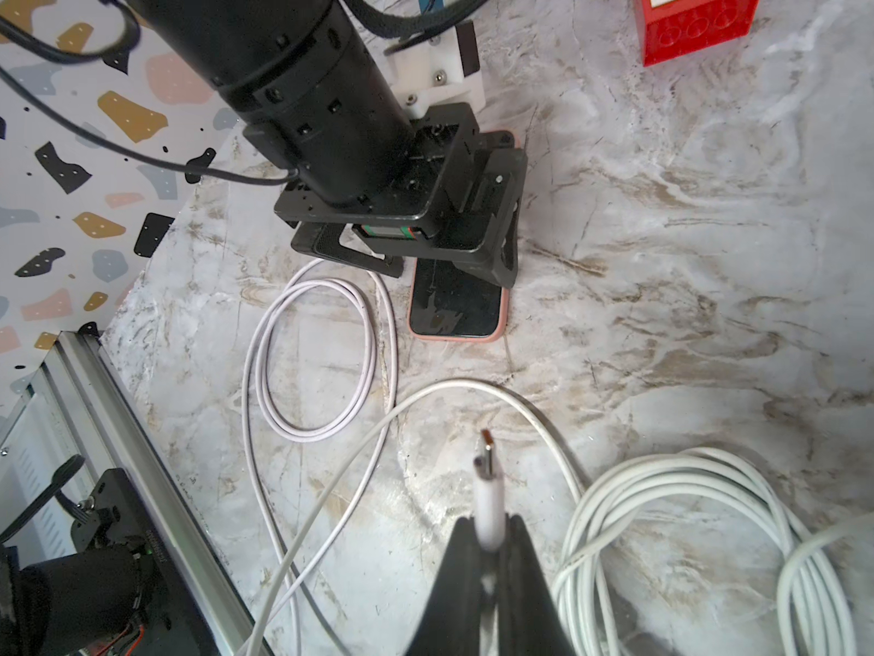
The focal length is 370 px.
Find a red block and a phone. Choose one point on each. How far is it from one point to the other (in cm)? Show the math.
Red block: pixel (682, 25), depth ≈ 23.5 cm
Phone: pixel (460, 306), depth ≈ 25.0 cm
Gap across the image ≈ 22.0 cm
Depth gap = 25.0 - 23.5 = 1.5 cm
Straight-line distance = √(gap across the image² + depth gap²) = √(22.0² + 1.5²) = 22.1 cm
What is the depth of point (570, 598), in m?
0.175
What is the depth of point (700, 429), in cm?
20.0
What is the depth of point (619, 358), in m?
0.221
